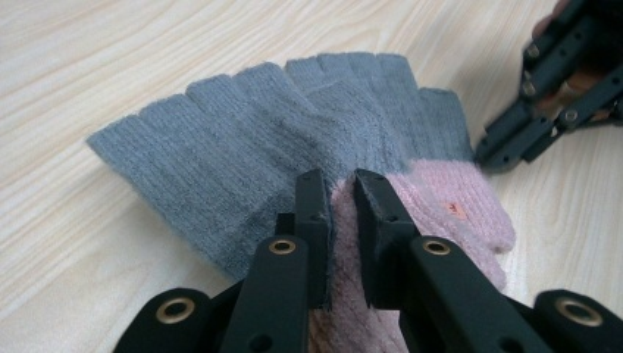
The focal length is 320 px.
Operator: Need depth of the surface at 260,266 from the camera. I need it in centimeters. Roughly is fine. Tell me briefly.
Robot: Estimated at 6 centimeters.
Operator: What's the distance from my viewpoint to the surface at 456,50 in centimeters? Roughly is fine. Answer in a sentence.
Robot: It's about 27 centimeters away.
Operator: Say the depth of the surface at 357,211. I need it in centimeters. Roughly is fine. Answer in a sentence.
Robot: Its depth is about 10 centimeters.
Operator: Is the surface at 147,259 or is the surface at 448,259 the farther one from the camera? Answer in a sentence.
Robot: That's the surface at 147,259.
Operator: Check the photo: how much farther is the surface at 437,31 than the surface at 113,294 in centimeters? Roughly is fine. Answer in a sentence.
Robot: It's 14 centimeters farther away.
